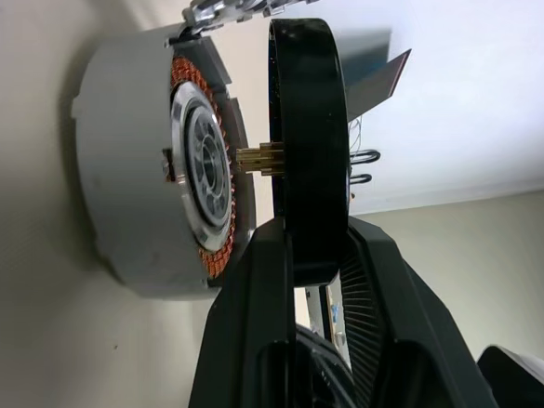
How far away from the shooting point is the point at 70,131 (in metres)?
0.094

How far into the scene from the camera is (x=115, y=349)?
10.3cm

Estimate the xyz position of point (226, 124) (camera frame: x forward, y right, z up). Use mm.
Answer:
(167, -21, 37)

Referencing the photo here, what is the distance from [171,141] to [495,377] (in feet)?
0.562

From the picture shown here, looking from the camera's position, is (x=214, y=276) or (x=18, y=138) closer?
(x=18, y=138)

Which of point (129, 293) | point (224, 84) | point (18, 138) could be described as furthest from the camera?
point (224, 84)

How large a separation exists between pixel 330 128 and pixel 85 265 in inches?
2.77

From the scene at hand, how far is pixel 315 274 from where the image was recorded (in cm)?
9.2

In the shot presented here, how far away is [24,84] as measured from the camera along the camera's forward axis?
8.1 cm

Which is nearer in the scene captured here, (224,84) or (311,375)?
(311,375)

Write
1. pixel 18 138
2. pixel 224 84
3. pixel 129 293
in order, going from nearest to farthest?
pixel 18 138, pixel 129 293, pixel 224 84

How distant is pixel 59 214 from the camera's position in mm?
87

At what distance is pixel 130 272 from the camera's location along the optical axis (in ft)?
0.324

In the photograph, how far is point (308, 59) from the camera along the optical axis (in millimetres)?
85

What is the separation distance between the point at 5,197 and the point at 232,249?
0.090 meters

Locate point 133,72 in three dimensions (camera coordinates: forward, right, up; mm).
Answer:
(91, -35, 33)

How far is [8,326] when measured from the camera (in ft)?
0.230

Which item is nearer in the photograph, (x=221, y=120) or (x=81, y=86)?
(x=81, y=86)

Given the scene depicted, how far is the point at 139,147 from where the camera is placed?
86mm

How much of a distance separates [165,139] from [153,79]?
0.055 ft

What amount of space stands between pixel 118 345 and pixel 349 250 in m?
0.071

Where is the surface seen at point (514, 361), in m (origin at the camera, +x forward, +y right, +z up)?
(0.154, 0.105, -0.069)
